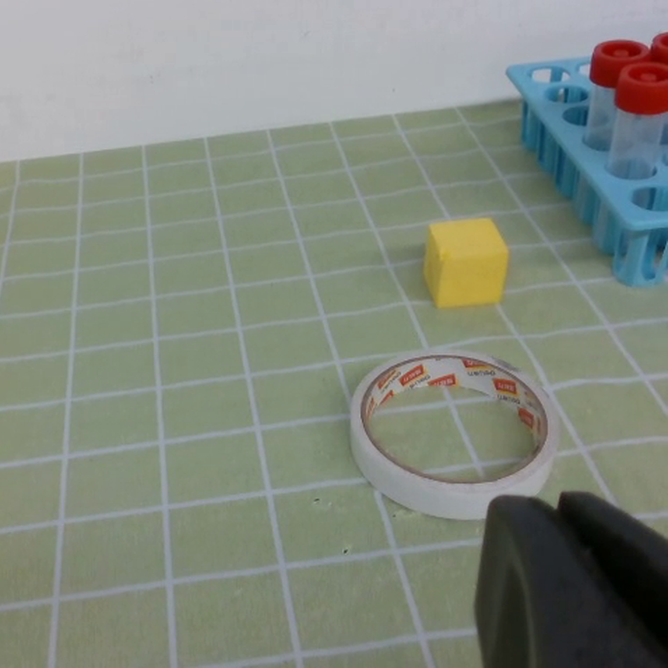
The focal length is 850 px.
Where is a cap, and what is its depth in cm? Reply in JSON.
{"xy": [616, 53], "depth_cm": 50.2}
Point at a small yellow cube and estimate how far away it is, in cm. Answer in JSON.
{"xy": [467, 255], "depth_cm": 48.8}
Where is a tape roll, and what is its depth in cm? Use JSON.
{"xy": [436, 496], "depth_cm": 38.6}
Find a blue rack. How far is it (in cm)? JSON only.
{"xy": [626, 213], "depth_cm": 47.7}
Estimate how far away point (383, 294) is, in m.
0.53
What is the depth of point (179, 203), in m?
0.64
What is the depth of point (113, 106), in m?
0.70
